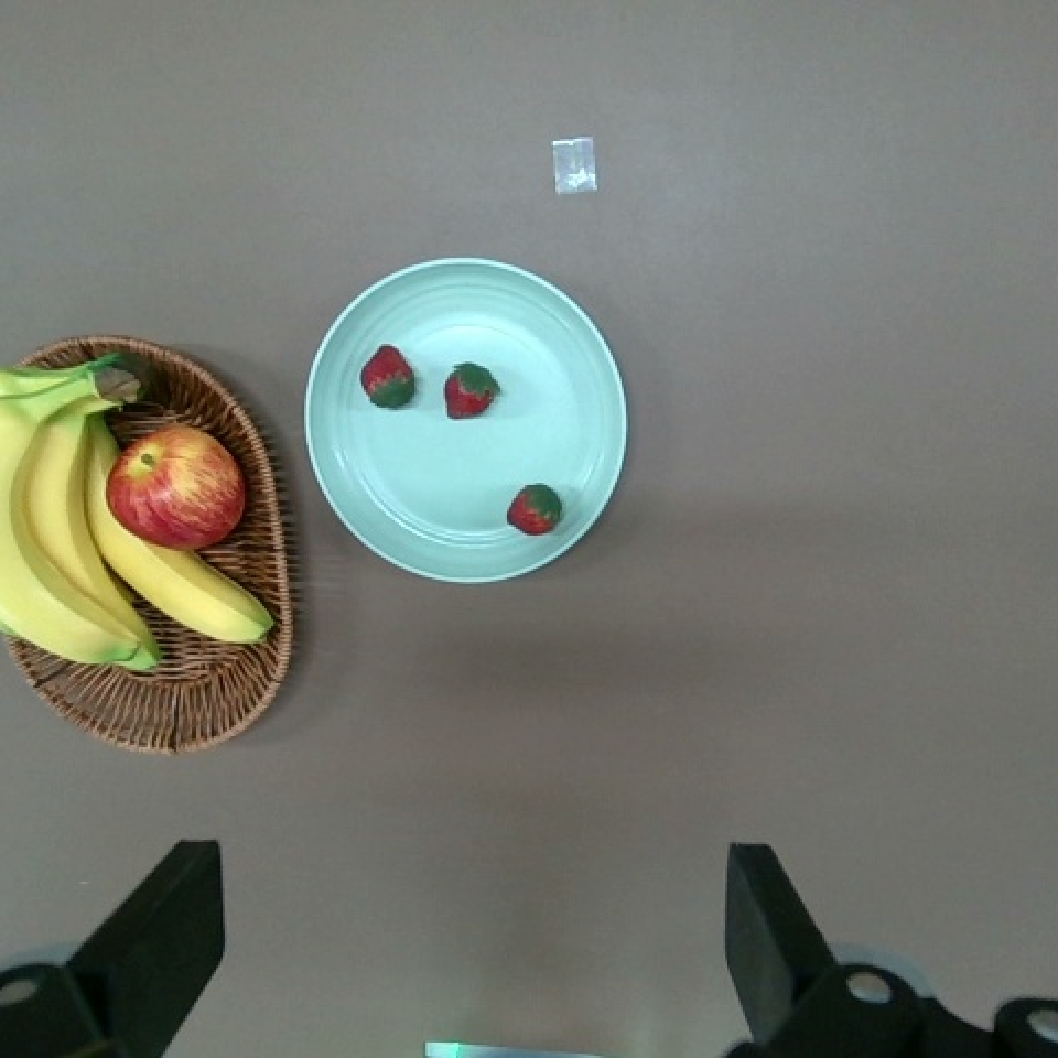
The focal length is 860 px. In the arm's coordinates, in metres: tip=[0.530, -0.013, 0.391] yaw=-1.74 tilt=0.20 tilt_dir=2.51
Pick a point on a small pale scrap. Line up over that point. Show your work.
Small pale scrap: pixel (574, 166)
Where the gripper would land: (571, 472)
Gap right in the picture ≈ 0.001 m
Gap up in the picture ≈ 0.182 m
Picture right, in the arm's axes = (cos(yaw), sin(yaw)) = (cos(-1.74), sin(-1.74)) = (-0.168, -0.986)
Picture up, in the arm's axes = (-sin(yaw), cos(yaw)) = (0.986, -0.168)
Move = gap right × picture right + gap up × picture up = 0.001 × (-0.168, -0.986) + 0.182 × (0.986, -0.168) = (0.179, -0.032) m
New position = tip + move = (0.530, -0.013) + (0.179, -0.032) = (0.709, -0.045) m
Distance to move = √(0.179² + (-0.032)²) = 0.182 m
Lined up before the move (within 0.02 m)? 0.182 ≥ 0.02, so no
